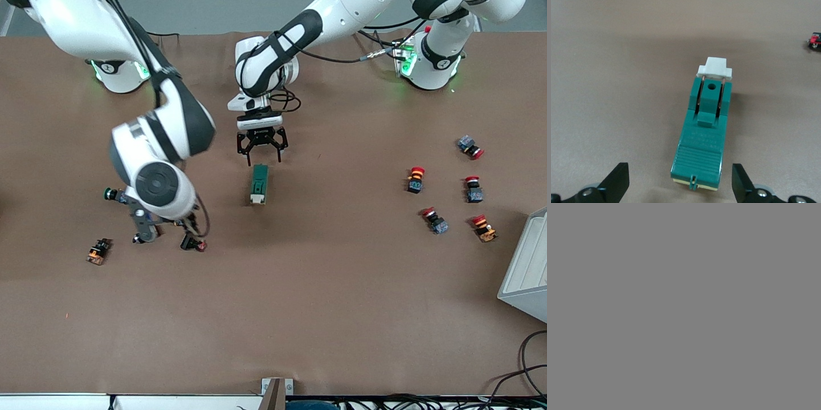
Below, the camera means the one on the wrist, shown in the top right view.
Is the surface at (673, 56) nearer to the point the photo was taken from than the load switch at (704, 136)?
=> Nope.
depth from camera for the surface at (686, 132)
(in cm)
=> 17.2
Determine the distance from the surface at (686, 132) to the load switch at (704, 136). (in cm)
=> 1.7
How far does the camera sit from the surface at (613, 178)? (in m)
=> 0.125
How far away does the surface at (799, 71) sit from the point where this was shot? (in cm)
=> 26.2
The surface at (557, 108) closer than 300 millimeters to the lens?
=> Yep.
